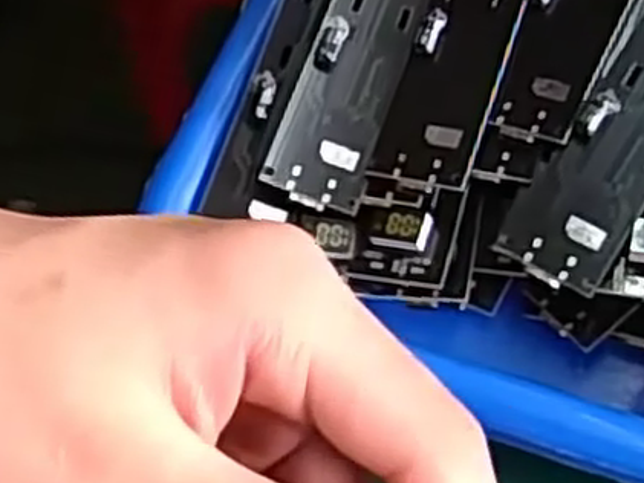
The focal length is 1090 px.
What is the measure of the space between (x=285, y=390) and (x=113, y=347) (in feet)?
0.094

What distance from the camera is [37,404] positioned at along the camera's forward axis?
0.177m

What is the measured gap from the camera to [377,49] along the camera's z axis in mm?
263

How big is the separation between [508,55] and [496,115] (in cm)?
1.6

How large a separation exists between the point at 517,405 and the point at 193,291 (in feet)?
0.258

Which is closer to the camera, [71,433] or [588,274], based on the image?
[71,433]

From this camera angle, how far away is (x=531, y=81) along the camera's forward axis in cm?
24.9

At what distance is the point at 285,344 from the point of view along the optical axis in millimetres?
180

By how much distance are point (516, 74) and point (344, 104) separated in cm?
4.1

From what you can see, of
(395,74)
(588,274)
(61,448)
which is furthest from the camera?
(395,74)

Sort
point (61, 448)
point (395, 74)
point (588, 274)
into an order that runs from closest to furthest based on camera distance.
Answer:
point (61, 448) < point (588, 274) < point (395, 74)

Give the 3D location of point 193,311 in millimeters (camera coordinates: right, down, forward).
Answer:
(-21, 11, 180)

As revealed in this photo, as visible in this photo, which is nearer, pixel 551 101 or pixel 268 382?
pixel 268 382

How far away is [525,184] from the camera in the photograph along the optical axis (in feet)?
0.807

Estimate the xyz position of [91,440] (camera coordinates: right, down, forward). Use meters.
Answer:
(-0.036, 0.032, 0.175)

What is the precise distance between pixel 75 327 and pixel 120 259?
0.014 m

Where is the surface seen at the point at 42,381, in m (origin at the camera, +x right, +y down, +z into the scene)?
(-0.044, 0.022, 0.177)

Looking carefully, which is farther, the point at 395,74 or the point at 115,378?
the point at 395,74

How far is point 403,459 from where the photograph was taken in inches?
6.92

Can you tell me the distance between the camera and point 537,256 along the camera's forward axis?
0.236 metres

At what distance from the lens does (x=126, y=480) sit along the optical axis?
174 millimetres

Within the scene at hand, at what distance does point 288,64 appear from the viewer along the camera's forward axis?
265 mm
